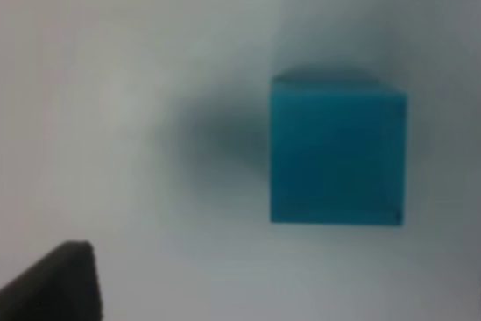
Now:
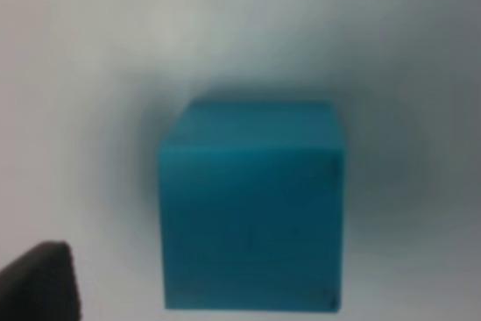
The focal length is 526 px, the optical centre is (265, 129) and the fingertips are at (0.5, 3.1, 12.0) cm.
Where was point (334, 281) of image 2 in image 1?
[399, 200]
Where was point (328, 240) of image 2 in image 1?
[395, 167]
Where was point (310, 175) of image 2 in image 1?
[383, 117]
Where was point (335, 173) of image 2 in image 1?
[400, 113]
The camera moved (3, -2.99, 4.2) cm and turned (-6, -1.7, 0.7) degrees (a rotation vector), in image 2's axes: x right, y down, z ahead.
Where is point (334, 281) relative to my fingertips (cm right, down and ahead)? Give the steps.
Match in image 1: (399, 200)
Lens distortion: small
Without the rotation = (399, 200) rotated by (6, 1.7, -0.7) degrees = (415, 143)
Disparity in y = 143 - 281 = -138 px
Pixels from centre = 143 - 129 = 14 px
Depth = (focal length × move down - pixels from centre × move ahead) / disparity = (526 × (-2.99) - 14 × 4.2) / (-138) = (-1572.74 - 58.8) / (-138) = -1631.54 / (-138) = 11.8 cm
Right of the camera = (x - centre x) × depth / focal length = (334 - 265) × 11.8 / 526 = 1.5 cm
Down from the camera = (y - centre y) × depth / focal length = (281 - 129) × 11.8 / 526 = 3.4 cm
Offset = (right, down, depth) - fingertips = (1.5, 3.4, 11.8) - (0.5, 3.1, 12.0) = (1.0, 0.3, -0.2) cm
Between the fingers? yes
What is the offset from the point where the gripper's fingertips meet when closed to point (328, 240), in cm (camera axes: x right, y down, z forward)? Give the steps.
Match in image 1: (395, 167)
Lens distortion: small
Without the rotation = (395, 167) rotated by (6, 1.7, -0.7) degrees = (412, 110)
Disparity in y = 110 - 240 = -130 px
Pixels from centre = 110 - 129 = -19 px
Depth = (focal length × move down - pixels from centre × move ahead) / disparity = (526 × (-2.99) - (-19) × 4.2) / (-130) = (-1572.74 - (-79.8)) / (-130) = -1492.94 / (-130) = 11.5 cm
Right of the camera = (x - centre x) × depth / focal length = (328 - 265) × 11.5 / 526 = 1.4 cm
Down from the camera = (y - centre y) × depth / focal length = (240 - 129) × 11.5 / 526 = 2.4 cm
Offset = (right, down, depth) - fingertips = (1.4, 2.4, 11.5) - (0.5, 3.1, 12.0) = (0.9, -0.7, -0.5) cm
Between the fingers? yes
